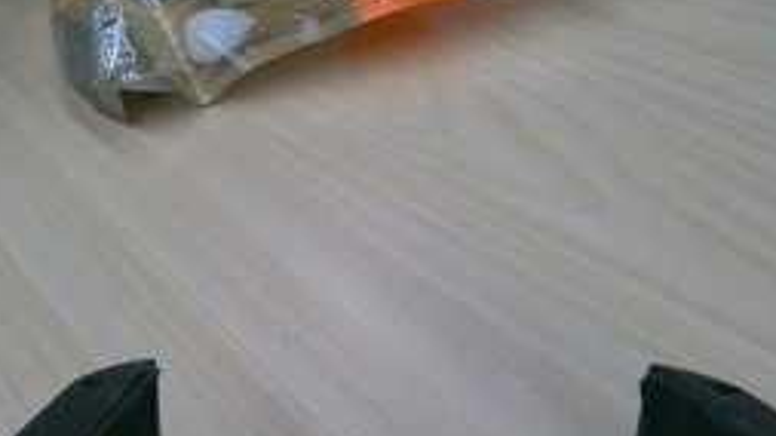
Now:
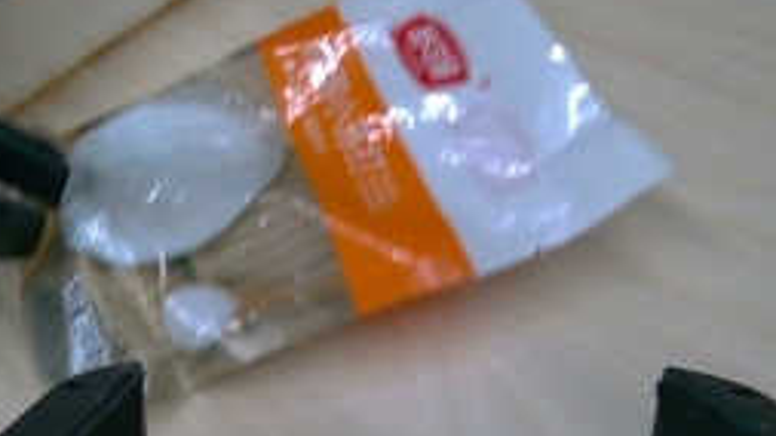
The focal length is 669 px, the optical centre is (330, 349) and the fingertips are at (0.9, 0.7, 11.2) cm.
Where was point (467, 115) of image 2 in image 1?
out of view
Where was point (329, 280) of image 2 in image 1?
[331, 3]
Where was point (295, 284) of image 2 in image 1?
[303, 5]
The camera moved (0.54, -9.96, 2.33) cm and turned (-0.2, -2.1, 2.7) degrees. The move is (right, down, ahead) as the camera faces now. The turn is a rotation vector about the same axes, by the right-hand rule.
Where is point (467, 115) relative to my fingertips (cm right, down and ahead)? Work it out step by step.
In image 1: out of view, so can't triangulate
Depth by eye ~ 23.2 cm
Right of the camera = (x - centre x) * depth / focal length = (467 - 330) * 23.2 / 669 = 4.8 cm
Down from the camera = (y - centre y) * depth / focal length = (115 - 349) * 23.2 / 669 = -8.1 cm
Offset = (right, down, depth) - fingertips = (4.8, -8.1, 23.2) - (0.9, 0.7, 11.2) = (3.9, -8.8, 12.0) cm
Would the fingertips close on that exact spot? no
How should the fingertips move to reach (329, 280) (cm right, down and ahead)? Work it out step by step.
In image 1: (331, 3)
Lens distortion: small
Without the rotation = (331, 3) rotated by (0.2, 2.1, -2.7) degrees = (339, 0)
Disparity in y = 0 - 280 = -280 px
Pixels from centre = 0 - 349 = -349 px
Depth = (focal length * move down - pixels from centre * move ahead) / disparity = (669 * (-9.96) - (-349) * 2.33) / (-280) = (-6663.24 - (-813.17)) / (-280) = -5850.07 / (-280) = 20.9 cm
Right of the camera = (x - centre x) * depth / focal length = (329 - 330) * 20.9 / 669 = 0.0 cm
Down from the camera = (y - centre y) * depth / focal length = (280 - 349) * 20.9 / 669 = -2.2 cm
Offset = (right, down, depth) - fingertips = (0.0, -2.2, 20.9) - (0.9, 0.7, 11.2) = (-0.9, -2.9, 9.7) cm
Would the fingertips close on that exact spot? no
